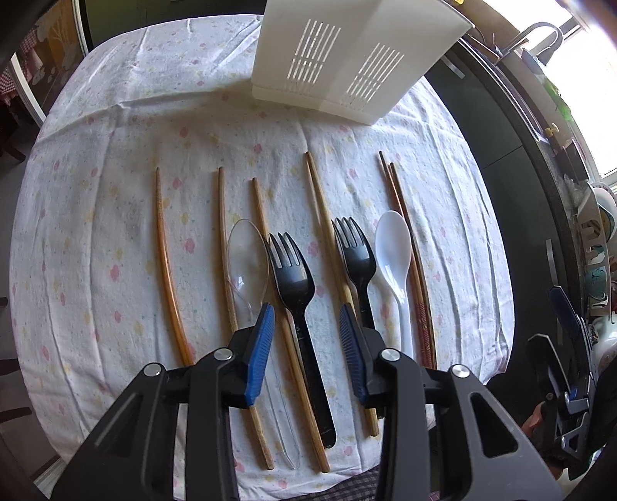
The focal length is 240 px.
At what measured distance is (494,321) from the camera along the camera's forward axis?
8.71 inches

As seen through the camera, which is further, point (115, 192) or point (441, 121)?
point (441, 121)

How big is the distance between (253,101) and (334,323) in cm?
20.4

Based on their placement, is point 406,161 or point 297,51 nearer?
point 297,51

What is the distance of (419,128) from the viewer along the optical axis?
24.5 cm

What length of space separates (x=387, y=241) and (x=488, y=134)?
1.845 feet

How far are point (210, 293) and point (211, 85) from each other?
19.6 cm

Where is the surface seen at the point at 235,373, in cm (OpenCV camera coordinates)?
(-2.5, 4.3, 7.4)

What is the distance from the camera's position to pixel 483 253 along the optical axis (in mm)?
236

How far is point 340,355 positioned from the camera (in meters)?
0.158

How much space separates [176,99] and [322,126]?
5.68 inches

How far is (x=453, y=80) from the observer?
0.434 meters

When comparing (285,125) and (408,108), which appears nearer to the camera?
(285,125)

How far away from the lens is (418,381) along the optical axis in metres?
0.063

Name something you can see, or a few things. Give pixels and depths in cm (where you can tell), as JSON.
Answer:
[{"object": "clear spoon", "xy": [247, 258]}, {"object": "white spoon", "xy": [393, 251], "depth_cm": 18.5}, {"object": "white slotted utensil holder", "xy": [359, 58], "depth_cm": 13.5}, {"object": "flowered tablecloth", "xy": [96, 239]}]

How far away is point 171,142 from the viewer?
154 millimetres

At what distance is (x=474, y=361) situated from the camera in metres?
0.196

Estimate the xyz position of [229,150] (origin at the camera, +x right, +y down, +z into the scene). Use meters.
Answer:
(-0.061, -0.080, 0.167)
